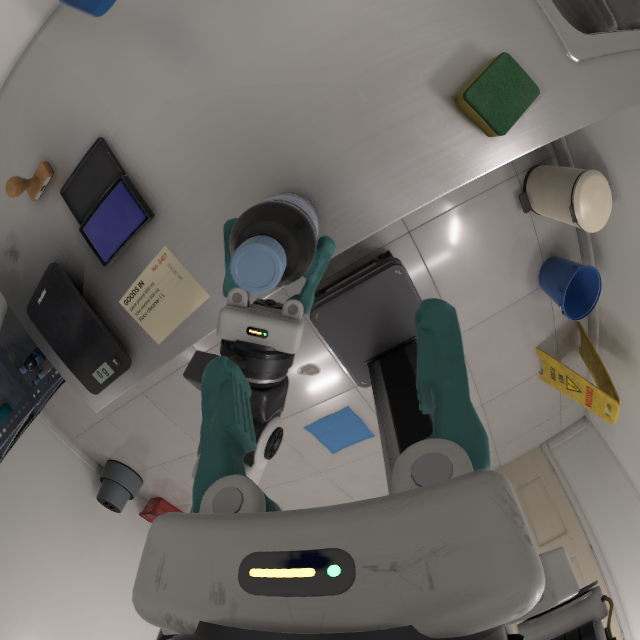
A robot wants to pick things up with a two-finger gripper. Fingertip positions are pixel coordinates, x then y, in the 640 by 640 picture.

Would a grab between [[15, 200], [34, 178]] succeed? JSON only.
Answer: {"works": true}

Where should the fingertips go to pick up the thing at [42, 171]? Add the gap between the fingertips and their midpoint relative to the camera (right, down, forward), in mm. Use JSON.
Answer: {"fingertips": [[18, 161], [29, 207]], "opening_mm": 76, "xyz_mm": [-416, -191, 245]}

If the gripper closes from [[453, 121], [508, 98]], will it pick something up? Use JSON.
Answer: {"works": false, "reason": "finger_hits_object"}

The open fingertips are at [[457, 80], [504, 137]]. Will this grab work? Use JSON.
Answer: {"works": true}

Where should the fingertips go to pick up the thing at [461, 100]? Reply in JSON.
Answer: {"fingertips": [[467, 68], [518, 123]]}

